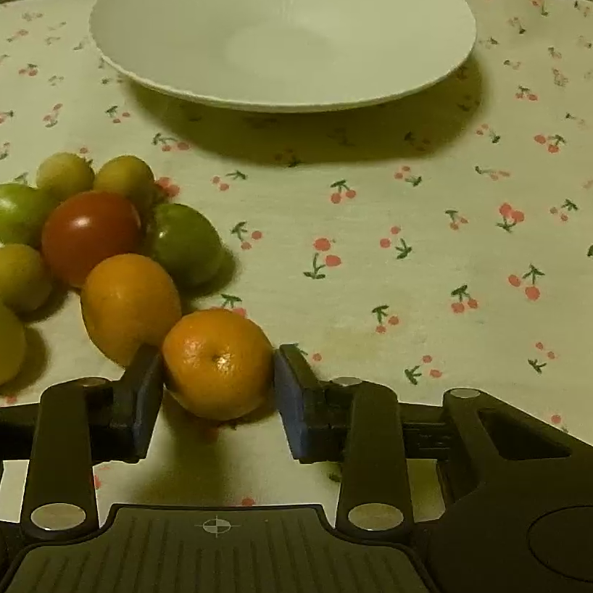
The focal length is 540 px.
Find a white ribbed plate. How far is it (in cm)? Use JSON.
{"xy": [247, 23], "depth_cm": 32.5}
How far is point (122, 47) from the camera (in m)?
0.267
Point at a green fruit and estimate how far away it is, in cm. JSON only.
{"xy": [183, 242], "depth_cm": 18.7}
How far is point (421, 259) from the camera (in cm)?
19.9
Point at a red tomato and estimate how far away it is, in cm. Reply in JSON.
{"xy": [90, 226], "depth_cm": 18.9}
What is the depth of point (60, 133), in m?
0.270
